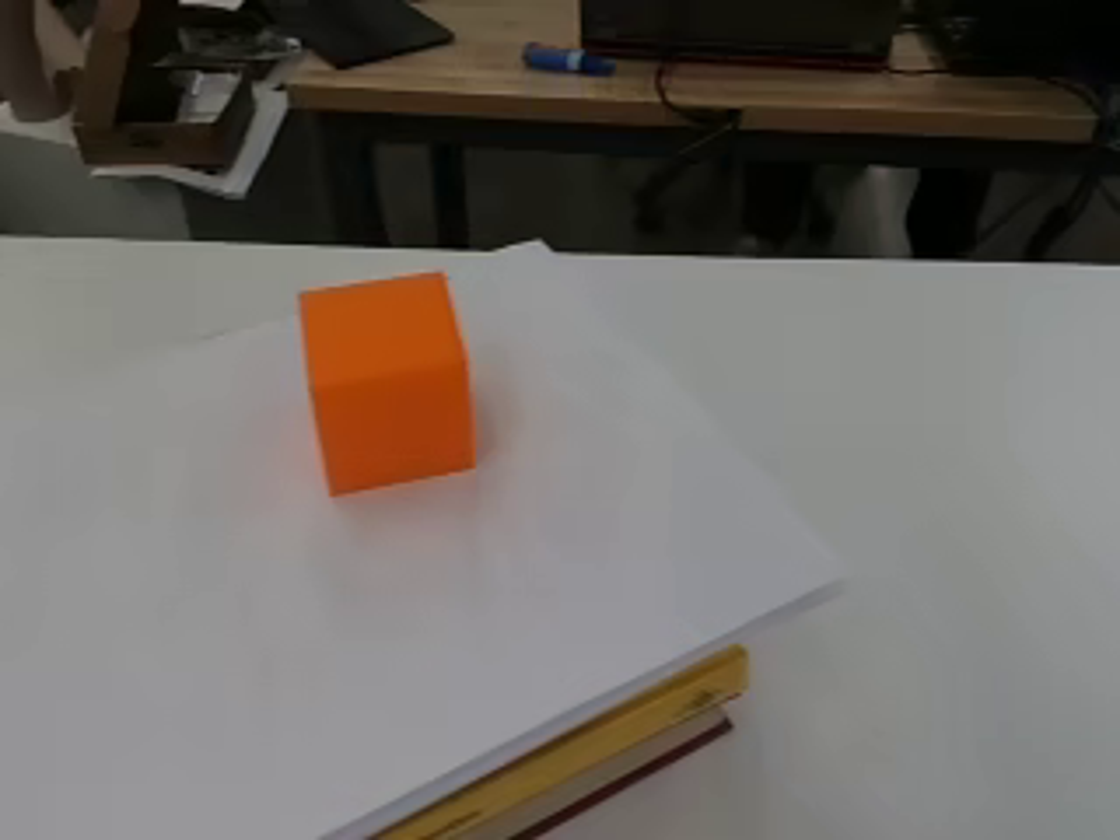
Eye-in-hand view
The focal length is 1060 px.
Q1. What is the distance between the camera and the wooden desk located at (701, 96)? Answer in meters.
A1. approximately 1.215 m

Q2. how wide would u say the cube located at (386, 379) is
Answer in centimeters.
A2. approximately 5.0 cm

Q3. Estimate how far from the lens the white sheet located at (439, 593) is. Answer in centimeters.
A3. approximately 32.7 cm

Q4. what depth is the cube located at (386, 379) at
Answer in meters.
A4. approximately 0.334 m

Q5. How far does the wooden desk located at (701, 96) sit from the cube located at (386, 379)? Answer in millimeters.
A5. approximately 974 mm

